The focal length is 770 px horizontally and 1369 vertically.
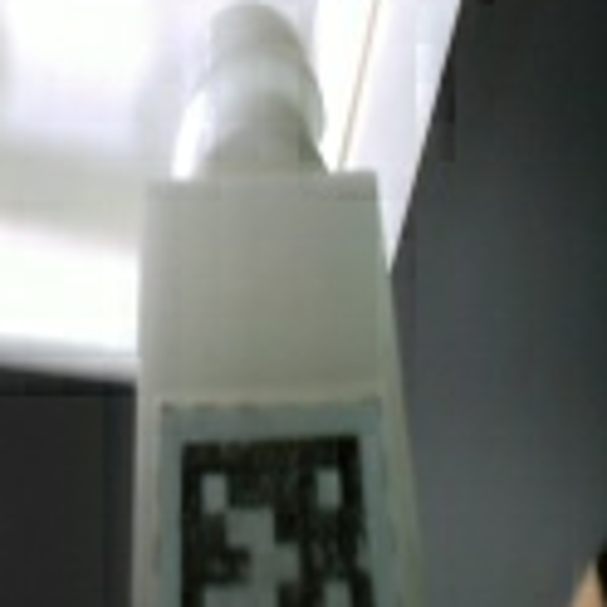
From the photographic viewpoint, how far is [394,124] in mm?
221

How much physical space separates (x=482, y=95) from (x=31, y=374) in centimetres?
17.3

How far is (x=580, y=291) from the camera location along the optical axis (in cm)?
30.7

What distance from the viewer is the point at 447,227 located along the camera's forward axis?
0.929ft

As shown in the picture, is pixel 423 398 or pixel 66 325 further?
pixel 423 398

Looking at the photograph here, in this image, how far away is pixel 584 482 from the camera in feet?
1.20

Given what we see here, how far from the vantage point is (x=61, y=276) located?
235 millimetres

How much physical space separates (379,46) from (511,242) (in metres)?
0.10

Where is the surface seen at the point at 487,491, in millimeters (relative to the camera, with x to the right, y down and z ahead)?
(83, 48, 361)

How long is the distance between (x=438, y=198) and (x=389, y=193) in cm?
4.9

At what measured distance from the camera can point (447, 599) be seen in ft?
1.31

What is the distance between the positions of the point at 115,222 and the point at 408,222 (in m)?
0.10

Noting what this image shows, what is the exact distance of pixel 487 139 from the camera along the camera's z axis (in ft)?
0.88

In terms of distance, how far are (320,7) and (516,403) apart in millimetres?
154

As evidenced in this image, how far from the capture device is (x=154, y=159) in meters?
0.24

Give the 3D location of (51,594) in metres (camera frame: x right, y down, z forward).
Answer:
(-0.120, 0.078, 0.359)

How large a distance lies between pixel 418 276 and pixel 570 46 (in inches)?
2.70

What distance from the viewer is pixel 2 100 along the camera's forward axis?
8.89 inches

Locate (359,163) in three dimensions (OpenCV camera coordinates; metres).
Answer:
(0.016, -0.023, 0.226)
